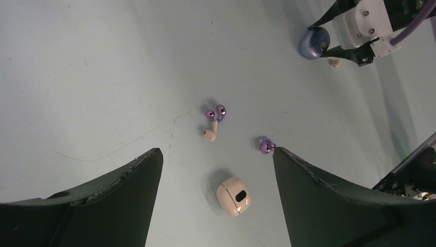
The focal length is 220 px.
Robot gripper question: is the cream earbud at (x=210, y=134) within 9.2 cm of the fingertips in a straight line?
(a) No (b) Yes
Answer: a
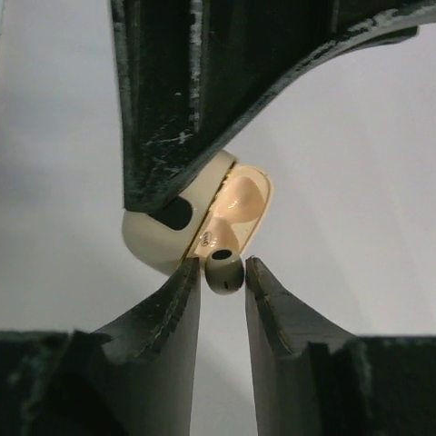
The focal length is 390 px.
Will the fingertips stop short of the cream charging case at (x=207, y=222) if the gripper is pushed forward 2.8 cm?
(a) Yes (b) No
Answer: b
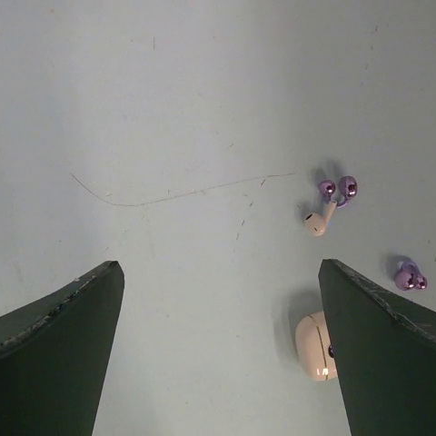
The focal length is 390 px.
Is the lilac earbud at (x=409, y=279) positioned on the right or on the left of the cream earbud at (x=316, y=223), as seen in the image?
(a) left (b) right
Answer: b
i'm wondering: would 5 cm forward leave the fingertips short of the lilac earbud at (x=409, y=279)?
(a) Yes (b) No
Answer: a
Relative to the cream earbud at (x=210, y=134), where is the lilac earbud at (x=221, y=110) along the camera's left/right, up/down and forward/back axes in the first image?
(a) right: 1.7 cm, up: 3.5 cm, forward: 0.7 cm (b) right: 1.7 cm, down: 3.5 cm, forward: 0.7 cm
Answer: a
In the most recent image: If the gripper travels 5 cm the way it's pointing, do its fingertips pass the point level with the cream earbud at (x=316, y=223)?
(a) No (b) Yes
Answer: a
